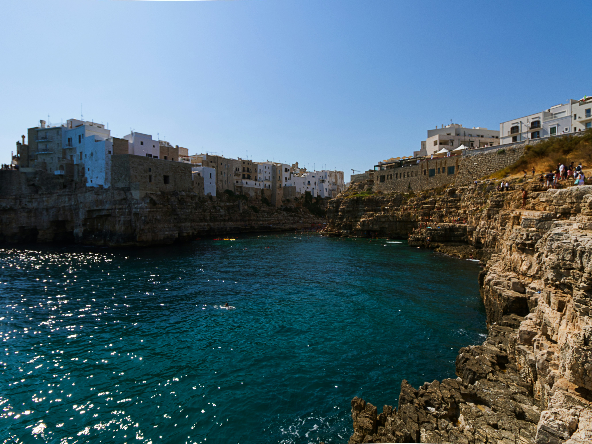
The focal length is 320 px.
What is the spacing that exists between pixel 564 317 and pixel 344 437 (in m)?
6.00

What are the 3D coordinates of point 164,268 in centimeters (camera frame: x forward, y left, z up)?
(3163, 1321, -466)

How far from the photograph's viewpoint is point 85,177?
52.8m

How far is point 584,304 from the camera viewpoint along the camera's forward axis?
5976mm

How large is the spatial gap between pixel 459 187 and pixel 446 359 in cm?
3828

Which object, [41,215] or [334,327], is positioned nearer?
[334,327]

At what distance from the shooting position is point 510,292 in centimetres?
1352

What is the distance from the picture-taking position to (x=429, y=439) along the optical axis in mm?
7318

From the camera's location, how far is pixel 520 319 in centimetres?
1245

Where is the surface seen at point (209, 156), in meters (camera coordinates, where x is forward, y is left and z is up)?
(72.53, 19.87, 14.97)

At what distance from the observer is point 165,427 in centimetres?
898

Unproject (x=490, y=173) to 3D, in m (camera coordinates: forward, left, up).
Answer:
(42.81, -25.60, 6.37)

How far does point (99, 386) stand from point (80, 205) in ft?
158

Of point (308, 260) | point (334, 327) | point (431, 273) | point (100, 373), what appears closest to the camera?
point (100, 373)

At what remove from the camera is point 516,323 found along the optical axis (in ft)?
40.1

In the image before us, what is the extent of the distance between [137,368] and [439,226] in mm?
38850

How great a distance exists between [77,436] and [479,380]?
1127 centimetres

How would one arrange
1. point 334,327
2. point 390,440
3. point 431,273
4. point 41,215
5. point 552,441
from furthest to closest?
point 41,215 > point 431,273 > point 334,327 > point 390,440 > point 552,441

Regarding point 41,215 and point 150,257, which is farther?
point 41,215

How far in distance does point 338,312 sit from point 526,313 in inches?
336

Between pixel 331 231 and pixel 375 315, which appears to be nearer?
pixel 375 315

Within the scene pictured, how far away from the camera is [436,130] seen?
68632 mm

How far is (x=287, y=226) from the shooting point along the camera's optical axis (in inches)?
3146
